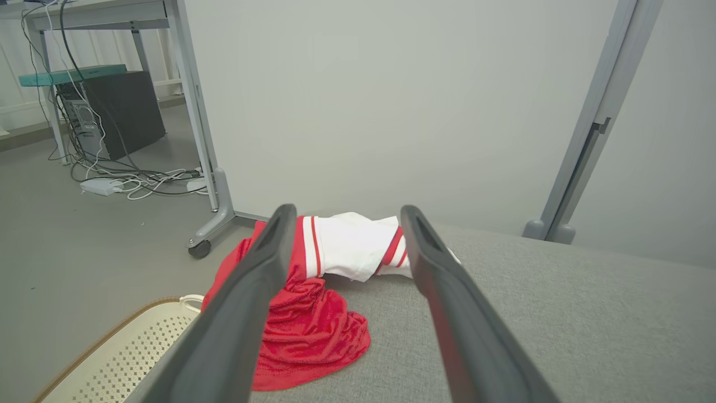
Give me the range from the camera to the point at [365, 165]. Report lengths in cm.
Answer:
Somewhere near 76.0 cm.
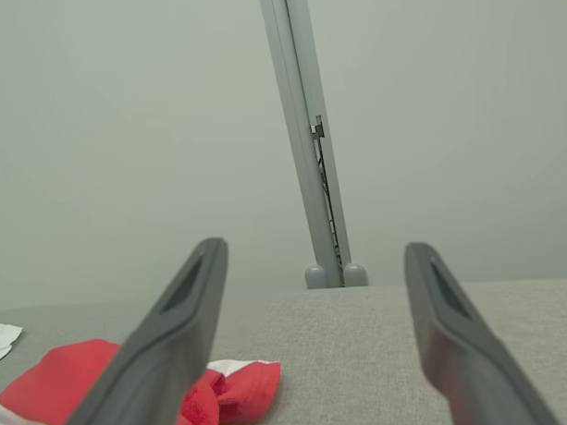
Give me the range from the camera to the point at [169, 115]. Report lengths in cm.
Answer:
Somewhere near 78.2 cm.
